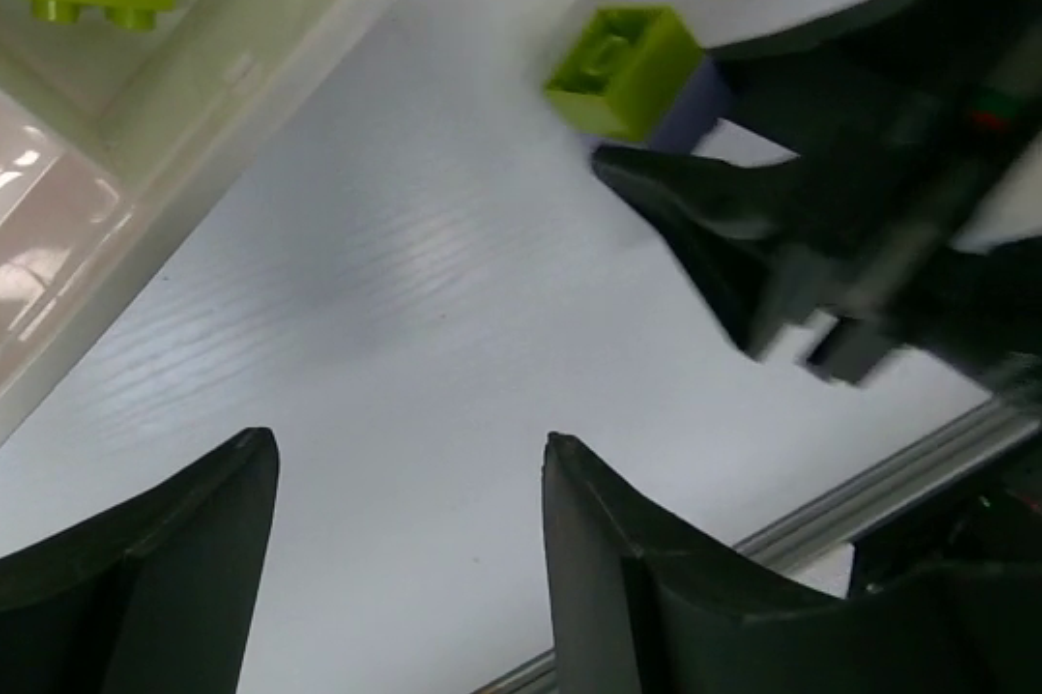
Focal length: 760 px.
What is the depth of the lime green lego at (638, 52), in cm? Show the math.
Actual size: about 4.0 cm
Opposite edges: (582, 130), (670, 10)
Apparent size = sqrt((670 - 582)^2 + (130 - 10)^2) = 149 px
Distance from the camera = focal length * actual size / apparent size = 760 * 4.0 / 149 = 20.4 cm
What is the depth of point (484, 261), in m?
0.268
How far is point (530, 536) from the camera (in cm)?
34.3
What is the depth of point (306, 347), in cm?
25.5
